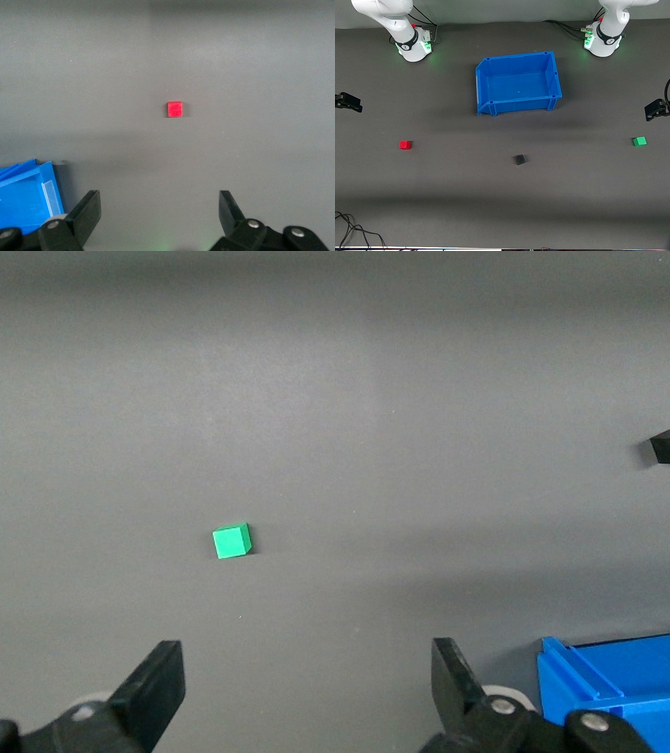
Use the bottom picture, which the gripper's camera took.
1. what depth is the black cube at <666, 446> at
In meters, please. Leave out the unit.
0.517
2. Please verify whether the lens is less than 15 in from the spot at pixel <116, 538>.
Nope.
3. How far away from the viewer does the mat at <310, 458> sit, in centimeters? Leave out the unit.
54.9
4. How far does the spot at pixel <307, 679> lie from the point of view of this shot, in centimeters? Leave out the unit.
58.8
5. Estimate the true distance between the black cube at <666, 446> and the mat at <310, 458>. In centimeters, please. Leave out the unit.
43.9
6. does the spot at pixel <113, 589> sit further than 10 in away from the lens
Yep.
